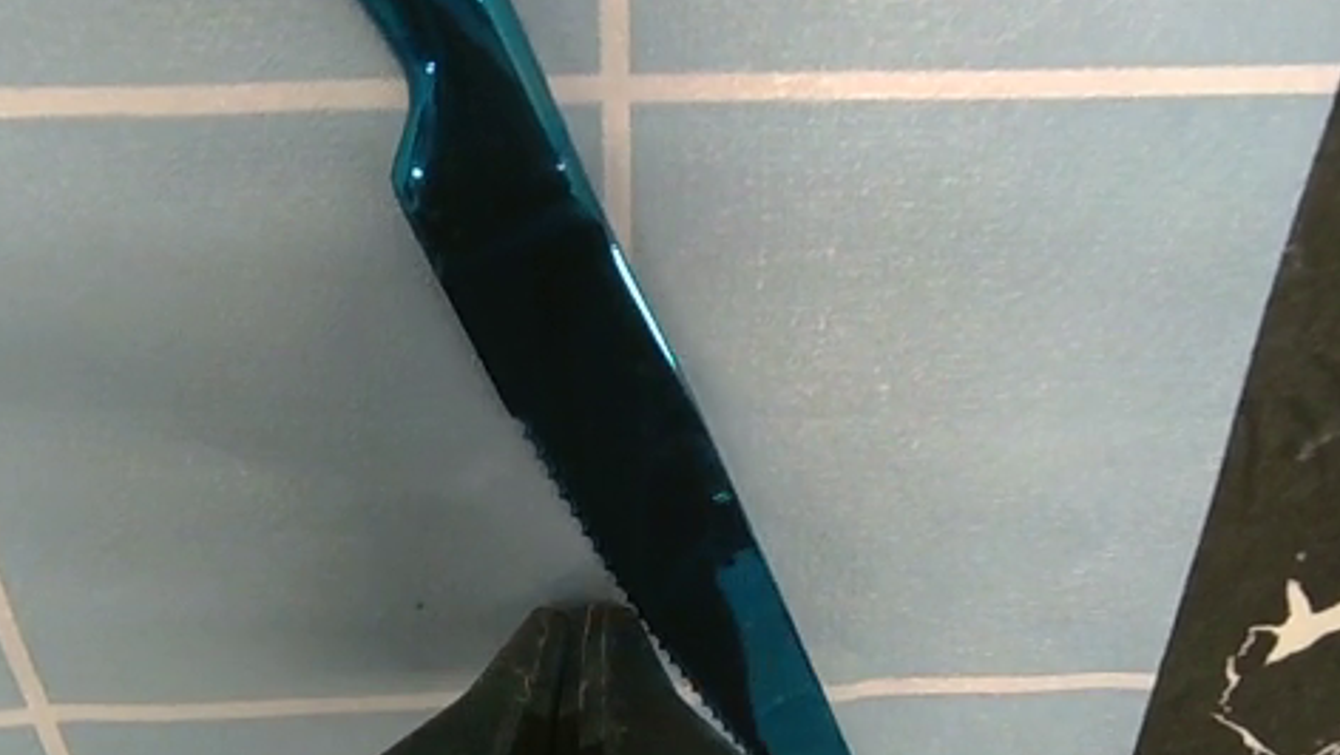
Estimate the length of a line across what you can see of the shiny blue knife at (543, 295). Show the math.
Actual size ≈ 1.9 cm
Edge pixels: (466, 330), (624, 259)
Size in pixels = √((624 − 466)² + (330 − 259)²) = 173 px
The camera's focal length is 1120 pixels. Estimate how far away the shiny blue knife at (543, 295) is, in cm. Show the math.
Distance = focal length × actual size ÷ size in pixels = 1120 × 1.9 ÷ 173 = 12.3 cm
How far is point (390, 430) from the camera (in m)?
0.13
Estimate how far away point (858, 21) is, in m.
0.11
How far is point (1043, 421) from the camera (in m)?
0.14
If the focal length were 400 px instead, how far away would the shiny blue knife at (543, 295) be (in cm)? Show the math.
Distance = focal length × actual size ÷ size in pixels = 400 × 1.9 ÷ 173 = 4.4 cm
